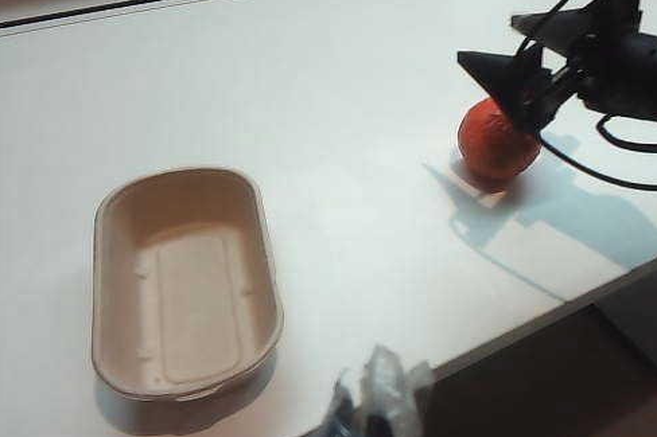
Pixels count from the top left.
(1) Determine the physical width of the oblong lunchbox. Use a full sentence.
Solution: The width across the oblong lunchbox works out to 4.6 inches.
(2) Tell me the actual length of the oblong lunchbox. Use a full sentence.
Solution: Based on the photo, the length of the oblong lunchbox is estimated at 7.1 inches.
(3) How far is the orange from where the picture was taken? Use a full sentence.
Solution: From the viewpoint of this photo, the orange is 20.7 inches away.
